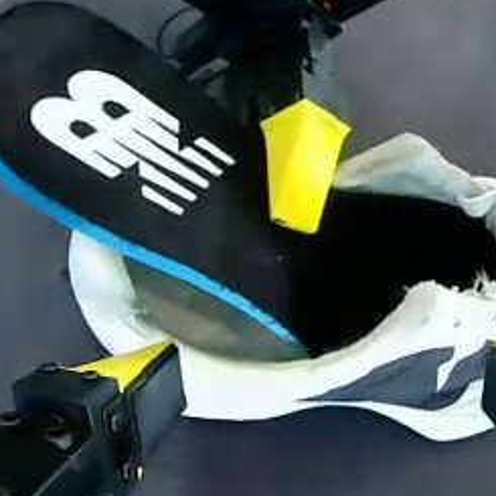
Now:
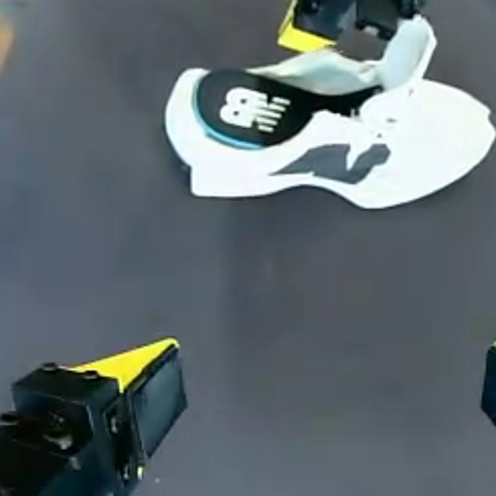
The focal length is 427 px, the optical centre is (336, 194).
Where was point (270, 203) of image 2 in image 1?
[273, 432]
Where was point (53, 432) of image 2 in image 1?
on the gripper
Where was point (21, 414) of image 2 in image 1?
on the gripper
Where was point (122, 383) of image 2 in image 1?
on the gripper
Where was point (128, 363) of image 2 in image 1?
on the gripper
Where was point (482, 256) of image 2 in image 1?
out of view
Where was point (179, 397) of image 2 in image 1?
on the gripper
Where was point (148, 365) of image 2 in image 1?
on the gripper
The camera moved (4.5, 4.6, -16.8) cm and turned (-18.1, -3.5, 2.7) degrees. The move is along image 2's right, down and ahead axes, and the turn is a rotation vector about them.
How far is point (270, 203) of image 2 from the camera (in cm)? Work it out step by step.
Same point in image 1: (273, 432)
Lens distortion: too large to triangulate
Depth ≈ 38.1 cm
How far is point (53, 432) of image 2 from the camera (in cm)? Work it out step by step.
Same point in image 1: it moves with the camera, so can't triangulate
Depth ≈ 5.5 cm
